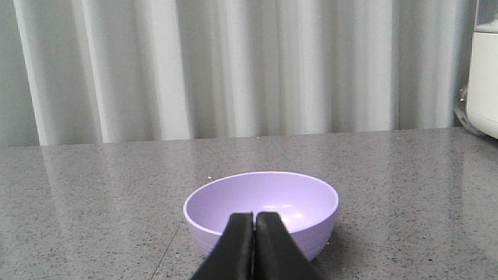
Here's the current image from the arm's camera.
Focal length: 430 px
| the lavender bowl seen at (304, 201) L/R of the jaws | Right. |
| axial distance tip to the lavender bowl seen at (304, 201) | 26.2cm. |
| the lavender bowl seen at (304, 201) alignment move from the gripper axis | 5.0cm right / 13.7cm down. |
